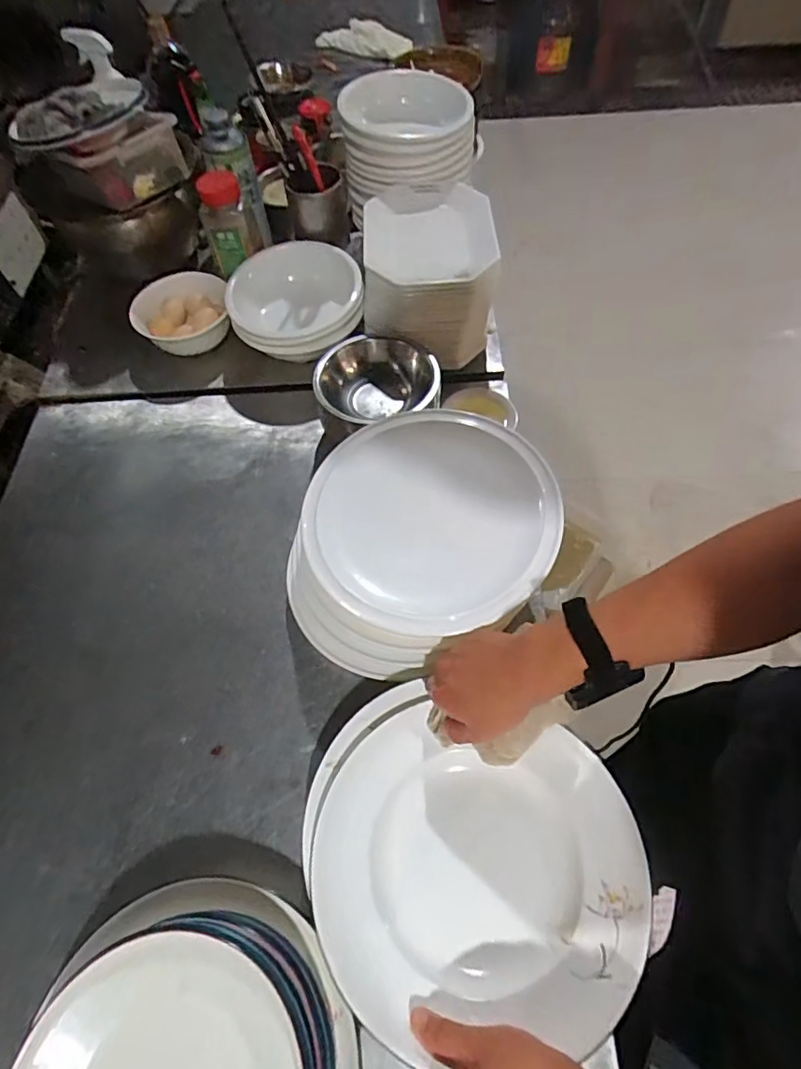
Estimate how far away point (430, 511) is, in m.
0.626
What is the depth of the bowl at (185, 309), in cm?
95.6
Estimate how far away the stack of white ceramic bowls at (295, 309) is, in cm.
91.5
